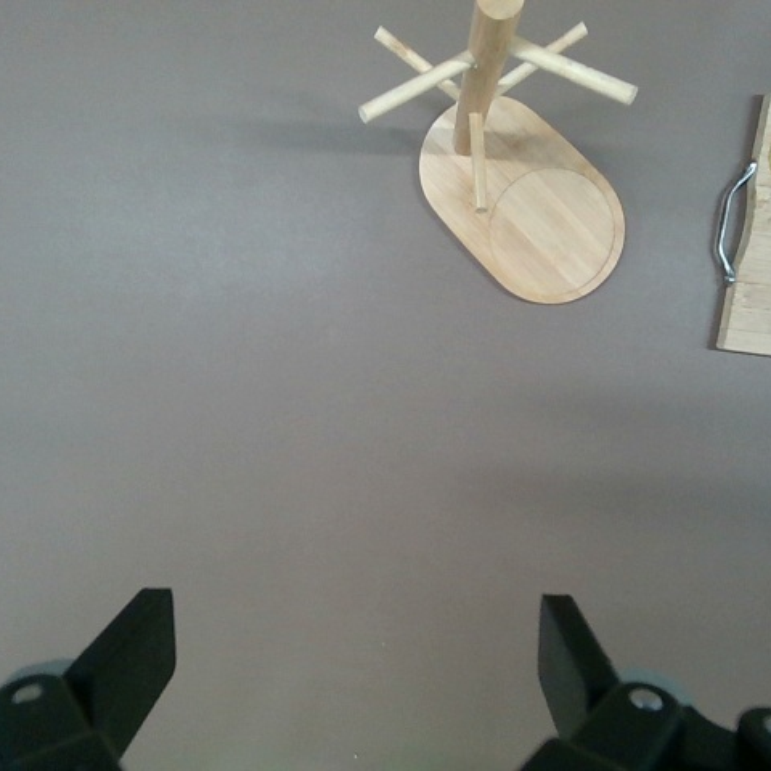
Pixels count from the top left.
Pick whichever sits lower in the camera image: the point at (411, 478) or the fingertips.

The fingertips.

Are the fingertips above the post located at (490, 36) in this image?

No.

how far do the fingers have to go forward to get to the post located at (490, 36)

Approx. 19.2 cm.

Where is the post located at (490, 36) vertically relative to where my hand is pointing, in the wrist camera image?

Up 23.9 cm.

